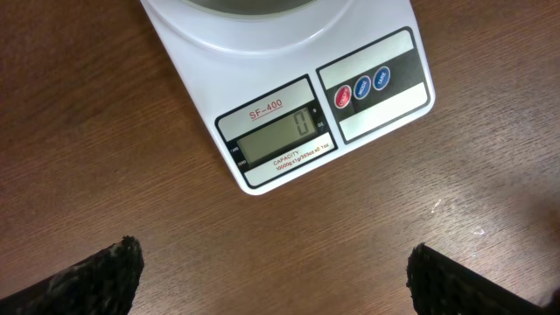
(1) Does the TCP fall short of the white scale at (306, 77) after 23 cm along its heading? Reply YES or NO.
Solution: NO
(2) What translation, sideways and vertical only, points the jaws at the white scale at (306, 77)? Round it.
Solution: right 2 cm and up 4 cm
(3) Which way should you move, and how far in each direction, so you point directly at the small display at (292, 129)? Round it.
Solution: right 1 cm and up 1 cm
(4) Estimate the distance between the camera and the small display at (292, 129). Round it.
Solution: 19 cm
